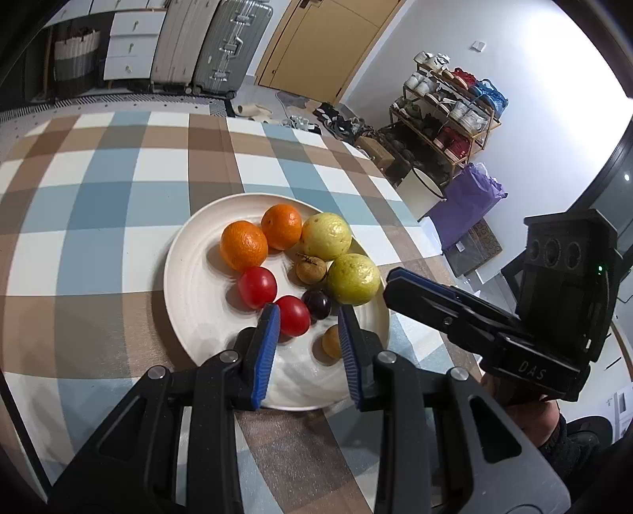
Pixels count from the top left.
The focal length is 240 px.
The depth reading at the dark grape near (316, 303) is 10 inches.
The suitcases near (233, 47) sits 52 inches from the camera.
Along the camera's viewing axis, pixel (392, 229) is 18 inches out.
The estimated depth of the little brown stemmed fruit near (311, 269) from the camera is 10 inches.
